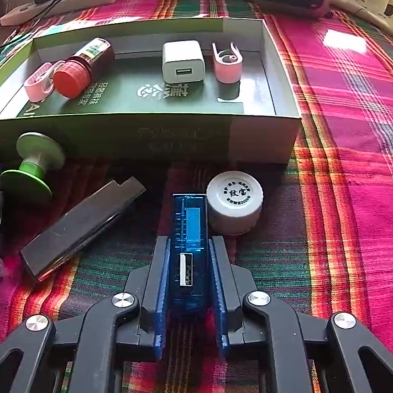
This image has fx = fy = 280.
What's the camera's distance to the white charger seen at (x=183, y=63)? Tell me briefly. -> 203 mm, roughly.
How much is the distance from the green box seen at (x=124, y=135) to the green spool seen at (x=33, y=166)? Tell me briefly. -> Approximately 55 mm.
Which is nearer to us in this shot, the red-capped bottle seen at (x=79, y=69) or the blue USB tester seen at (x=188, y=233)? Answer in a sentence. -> The blue USB tester is closer.
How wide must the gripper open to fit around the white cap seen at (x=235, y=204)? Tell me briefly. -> The white cap seen at (x=235, y=204): about 25 mm.
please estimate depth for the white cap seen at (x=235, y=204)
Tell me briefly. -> 125 mm or so.
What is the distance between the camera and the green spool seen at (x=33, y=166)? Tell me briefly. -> Looks like 141 mm.
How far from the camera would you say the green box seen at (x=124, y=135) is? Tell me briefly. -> 152 mm, roughly.
